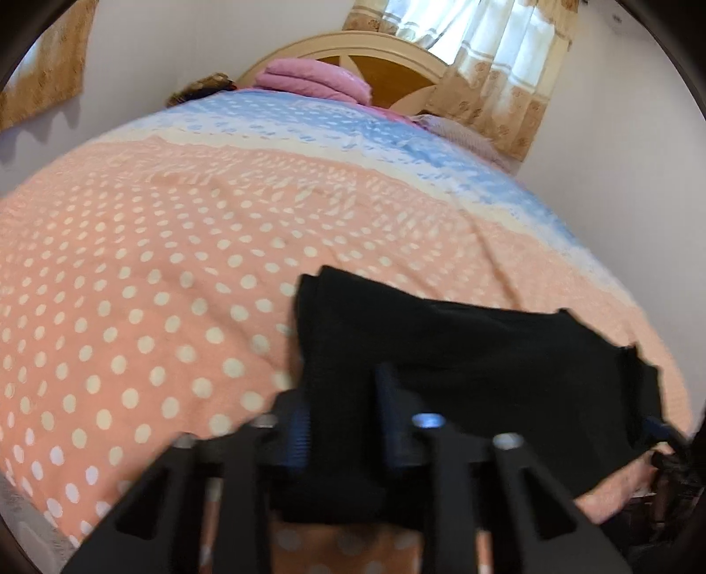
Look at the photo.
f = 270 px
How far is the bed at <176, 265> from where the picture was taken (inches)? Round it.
6 in.

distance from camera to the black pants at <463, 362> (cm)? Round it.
14 cm.

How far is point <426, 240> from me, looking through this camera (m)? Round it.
0.26 m.

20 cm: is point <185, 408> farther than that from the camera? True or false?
False.

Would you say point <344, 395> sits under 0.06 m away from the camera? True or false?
False.

